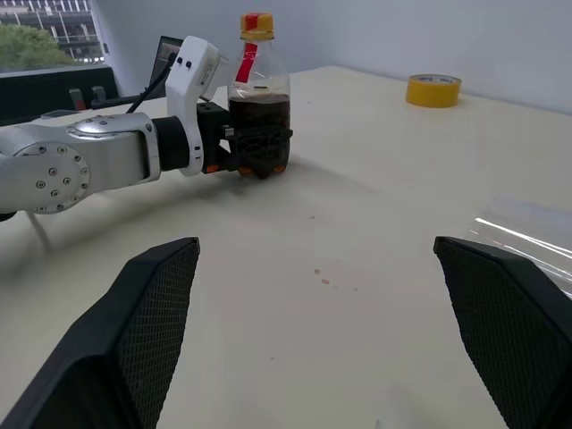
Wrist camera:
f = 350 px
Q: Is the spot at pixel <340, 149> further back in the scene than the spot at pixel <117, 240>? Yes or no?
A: Yes.
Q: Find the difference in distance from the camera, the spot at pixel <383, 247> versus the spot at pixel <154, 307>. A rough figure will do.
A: I'd say 206 mm.
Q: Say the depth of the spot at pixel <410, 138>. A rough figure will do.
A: About 461 mm.
